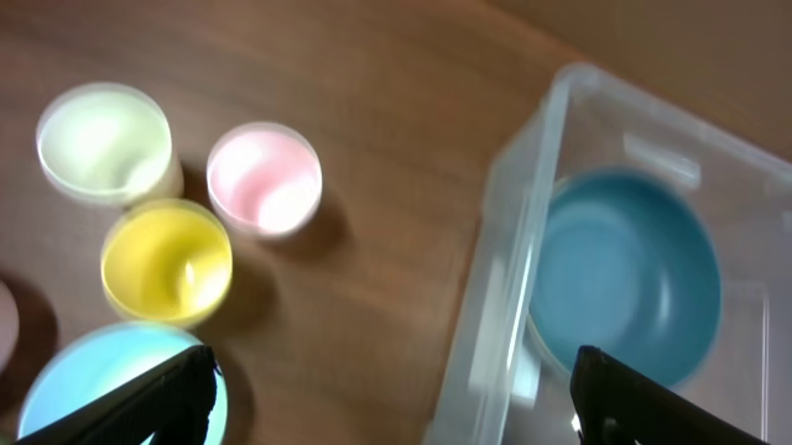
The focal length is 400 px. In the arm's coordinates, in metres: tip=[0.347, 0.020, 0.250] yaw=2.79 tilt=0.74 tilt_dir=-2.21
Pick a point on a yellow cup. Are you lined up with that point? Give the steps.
Yellow cup: at (166, 252)
Where the gripper would land if lowered vertically: (317, 336)
Gap right in the picture ≈ -0.121 m
Gap up in the picture ≈ 0.063 m
Picture right, in the arm's axes = (cos(yaw), sin(yaw)) = (cos(2.79), sin(2.79)) = (-0.939, 0.344)
Picture up, in the arm's axes = (-sin(yaw), cos(yaw)) = (-0.344, -0.939)
Move = gap right × picture right + gap up × picture up = -0.121 × (-0.939, 0.344) + 0.063 × (-0.344, -0.939) = (0.092, -0.101) m
Target = tip + move = (0.347, 0.020) + (0.092, -0.101) = (0.439, -0.081) m
Length of the move = √(0.092² + (-0.101)²) = 0.137 m
Lined up (within 0.02 m)? 0.137 ≥ 0.02, so no
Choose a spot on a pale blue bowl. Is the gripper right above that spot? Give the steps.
Pale blue bowl: at (625, 298)
Where the gripper would land if lowered vertically: (317, 336)
Gap right in the picture ≈ 0.300 m
Gap up in the picture ≈ 0.039 m
Picture right, in the arm's axes = (cos(yaw), sin(yaw)) = (cos(2.79), sin(2.79)) = (-0.939, 0.344)
Picture up, in the arm's axes = (-sin(yaw), cos(yaw)) = (-0.344, -0.939)
Move = gap right × picture right + gap up × picture up = 0.300 × (-0.939, 0.344) + 0.039 × (-0.344, -0.939) = (-0.295, 0.067) m
Target = tip + move = (0.347, 0.020) + (-0.295, 0.067) = (0.052, 0.087) m
Length of the move = √((-0.295)² + 0.067²) = 0.303 m
Lined up (within 0.02 m)? 0.303 ≥ 0.02, so no
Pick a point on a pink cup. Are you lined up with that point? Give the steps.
Pink cup: at (265, 168)
Where the gripper would land if lowered vertically: (317, 336)
Gap right in the picture ≈ -0.054 m
Gap up in the picture ≈ 0.138 m
Picture right, in the arm's axes = (cos(yaw), sin(yaw)) = (cos(2.79), sin(2.79)) = (-0.939, 0.344)
Picture up, in the arm's axes = (-sin(yaw), cos(yaw)) = (-0.344, -0.939)
Move = gap right × picture right + gap up × picture up = -0.054 × (-0.939, 0.344) + 0.138 × (-0.344, -0.939) = (0.003, -0.148) m
Target = tip + move = (0.347, 0.020) + (0.003, -0.148) = (0.350, -0.128) m
Length of the move = √(0.003² + (-0.148)²) = 0.148 m
Lined up (within 0.02 m)? 0.148 ≥ 0.02, so no
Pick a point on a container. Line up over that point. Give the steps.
Container: at (108, 160)
Where the gripper would land if lowered vertically: (317, 336)
Gap right in the picture ≈ -0.171 m
Gap up in the picture ≈ 0.133 m
Picture right, in the arm's axes = (cos(yaw), sin(yaw)) = (cos(2.79), sin(2.79)) = (-0.939, 0.344)
Picture up, in the arm's axes = (-sin(yaw), cos(yaw)) = (-0.344, -0.939)
Move = gap right × picture right + gap up × picture up = -0.171 × (-0.939, 0.344) + 0.133 × (-0.344, -0.939) = (0.115, -0.184) m
Target = tip + move = (0.347, 0.020) + (0.115, -0.184) = (0.462, -0.164) m
Length of the move = √(0.115² + (-0.184)²) = 0.217 m
Already lined up (within 0.02 m)? 0.217 ≥ 0.02, so no
